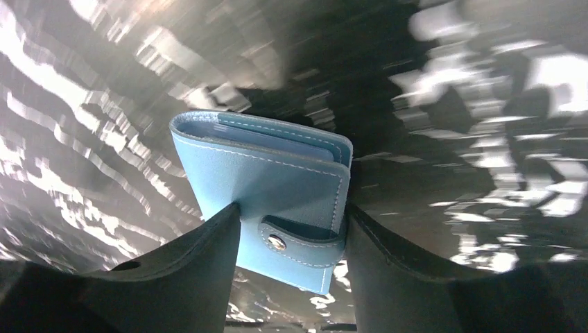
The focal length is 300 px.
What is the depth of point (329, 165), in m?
0.11
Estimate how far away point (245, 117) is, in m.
0.12
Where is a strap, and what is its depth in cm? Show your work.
Location: (297, 240)
Endpoints: (261, 234), (342, 253)
Apparent size = √((342 - 261)² + (253 - 234)²) = 83 px
True size ≈ 3.9 cm
Distance from the camera = focal length × true size / apparent size = 300 × 3.9 / 83 = 14.1 cm
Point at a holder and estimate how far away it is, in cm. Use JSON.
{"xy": [256, 166], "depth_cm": 11.8}
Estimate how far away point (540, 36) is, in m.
0.08
